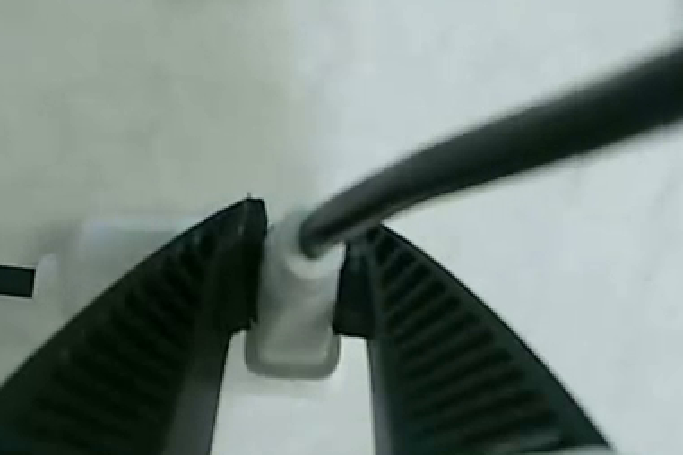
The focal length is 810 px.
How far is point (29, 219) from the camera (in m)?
0.156
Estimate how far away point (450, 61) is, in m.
0.152
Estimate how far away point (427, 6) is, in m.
0.152
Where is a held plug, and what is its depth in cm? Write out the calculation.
Position in the image: (287, 325)
Endpoints: (258, 292), (335, 296)
Size in pixels = sqrt((335 - 258)^2 + (296 - 292)^2) = 77 px
Actual size: about 1.2 cm
Distance = focal length * actual size / size in pixels = 810 * 1.2 / 77 = 12.6 cm
